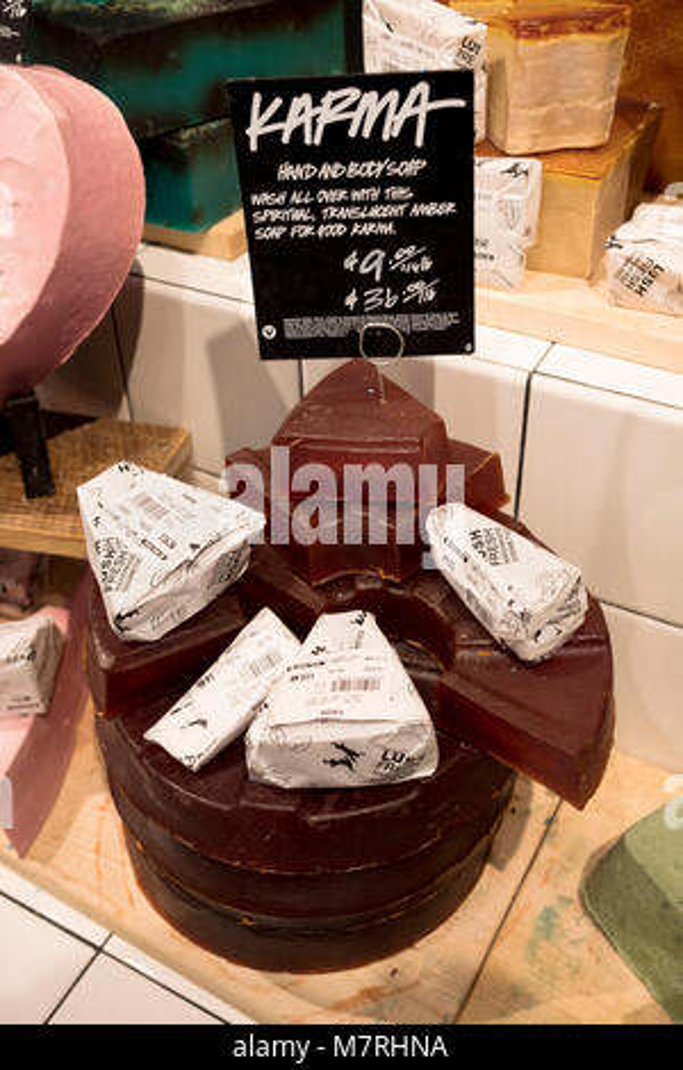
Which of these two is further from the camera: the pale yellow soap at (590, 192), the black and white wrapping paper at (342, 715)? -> pale yellow soap
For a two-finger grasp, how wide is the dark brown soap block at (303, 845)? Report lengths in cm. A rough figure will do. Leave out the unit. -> 24
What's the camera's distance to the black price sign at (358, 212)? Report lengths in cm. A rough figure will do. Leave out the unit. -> 102
